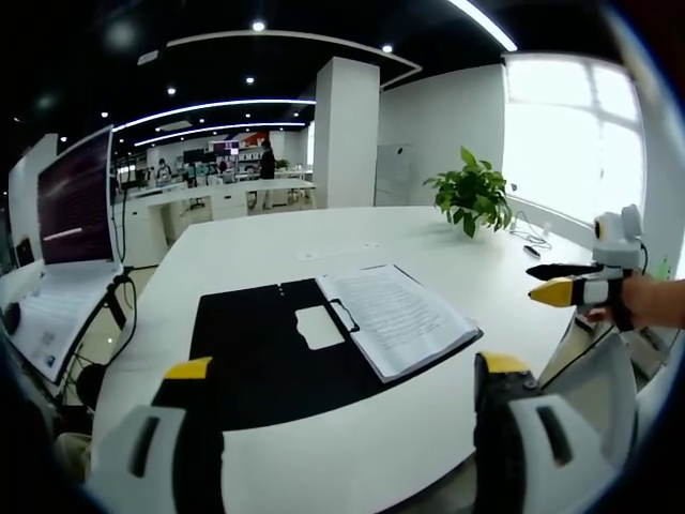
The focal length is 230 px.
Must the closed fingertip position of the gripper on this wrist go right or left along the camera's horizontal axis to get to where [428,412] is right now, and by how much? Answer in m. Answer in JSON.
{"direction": "right", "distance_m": 0.101}

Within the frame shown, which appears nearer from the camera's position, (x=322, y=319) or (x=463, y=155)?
(x=322, y=319)

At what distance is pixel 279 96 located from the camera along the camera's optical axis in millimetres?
3908

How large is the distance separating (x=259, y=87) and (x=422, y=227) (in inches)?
189.84

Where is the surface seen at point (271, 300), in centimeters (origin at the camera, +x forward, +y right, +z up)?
(43.4, -14.9, -8.8)

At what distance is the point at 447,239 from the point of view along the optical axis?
840 mm

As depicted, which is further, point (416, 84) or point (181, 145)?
point (181, 145)

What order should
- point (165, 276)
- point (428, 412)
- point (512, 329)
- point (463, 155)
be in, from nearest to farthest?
point (428, 412) < point (512, 329) < point (165, 276) < point (463, 155)

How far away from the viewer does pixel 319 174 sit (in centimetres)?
300.0

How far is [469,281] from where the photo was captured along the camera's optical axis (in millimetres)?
529

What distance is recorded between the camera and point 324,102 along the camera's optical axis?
254.9cm

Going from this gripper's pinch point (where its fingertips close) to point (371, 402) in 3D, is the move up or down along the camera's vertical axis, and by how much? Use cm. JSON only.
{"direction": "down", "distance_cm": 12.4}

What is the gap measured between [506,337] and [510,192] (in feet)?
7.63

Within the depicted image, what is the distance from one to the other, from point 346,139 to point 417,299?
2.77m

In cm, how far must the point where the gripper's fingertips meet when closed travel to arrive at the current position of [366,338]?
23.2

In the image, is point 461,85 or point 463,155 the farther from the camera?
point 461,85

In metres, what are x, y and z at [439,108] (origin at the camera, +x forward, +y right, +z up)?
(2.475, 1.331, 2.092)

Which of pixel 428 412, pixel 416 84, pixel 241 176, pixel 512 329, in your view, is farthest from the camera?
pixel 241 176

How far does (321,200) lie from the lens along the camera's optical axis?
3035 mm

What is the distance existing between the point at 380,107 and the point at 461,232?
3872 millimetres

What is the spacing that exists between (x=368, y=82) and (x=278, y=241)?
2952 mm

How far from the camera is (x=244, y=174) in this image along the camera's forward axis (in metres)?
4.07

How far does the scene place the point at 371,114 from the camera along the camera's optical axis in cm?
265.3

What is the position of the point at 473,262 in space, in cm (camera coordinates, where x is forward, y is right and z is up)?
(63.6, 40.9, -1.9)

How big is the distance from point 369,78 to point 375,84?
0.11m

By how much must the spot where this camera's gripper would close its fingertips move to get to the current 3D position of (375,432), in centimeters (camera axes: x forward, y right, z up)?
(8.3, 3.1, -14.2)

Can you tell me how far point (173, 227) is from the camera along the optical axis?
2.47 meters
